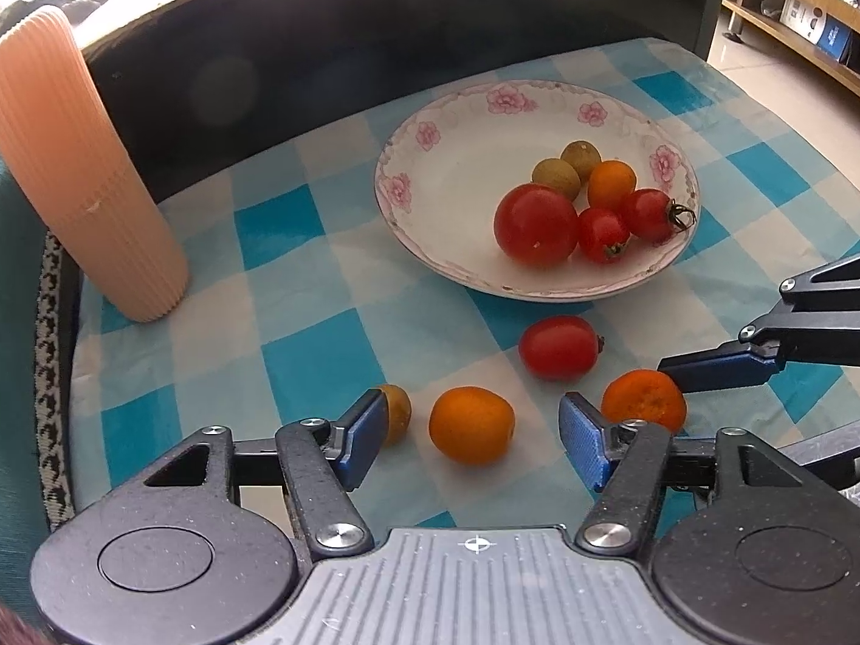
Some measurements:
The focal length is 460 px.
the red fruit at column 560, row 348 width estimate (meters)	0.034
camera proximity the plate at column 452, row 161 vs the blue checked cloth at column 307, row 306	blue checked cloth
depth at the red fruit at column 560, row 348 (meters)	0.194
